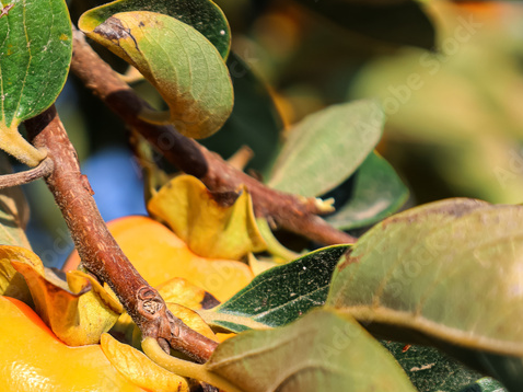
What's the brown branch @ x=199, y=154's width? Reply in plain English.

Roughly 0.8 cm.

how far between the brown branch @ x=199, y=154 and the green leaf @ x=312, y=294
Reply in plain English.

I'd say 6.8 cm.

